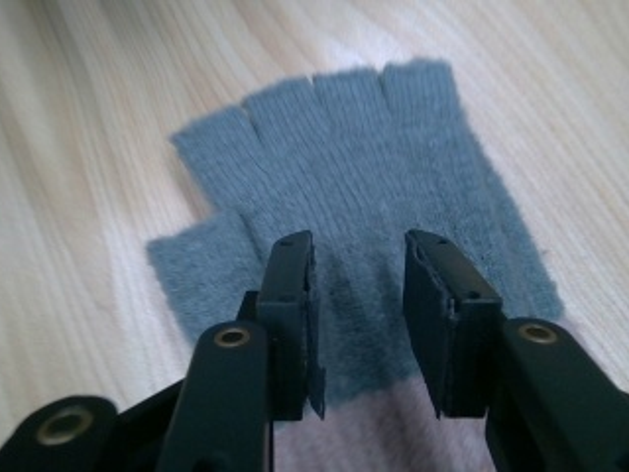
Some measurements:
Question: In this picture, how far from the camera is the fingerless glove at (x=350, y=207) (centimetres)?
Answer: 12.6 cm.

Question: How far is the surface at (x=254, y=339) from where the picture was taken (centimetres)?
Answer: 6.6 cm.

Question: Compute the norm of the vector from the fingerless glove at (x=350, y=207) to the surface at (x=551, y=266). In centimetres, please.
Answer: 7.6 cm.

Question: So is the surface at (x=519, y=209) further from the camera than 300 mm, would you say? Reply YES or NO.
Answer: NO.

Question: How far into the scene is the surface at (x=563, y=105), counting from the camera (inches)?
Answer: 6.2 in.

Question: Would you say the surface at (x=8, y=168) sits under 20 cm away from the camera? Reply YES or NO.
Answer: YES.

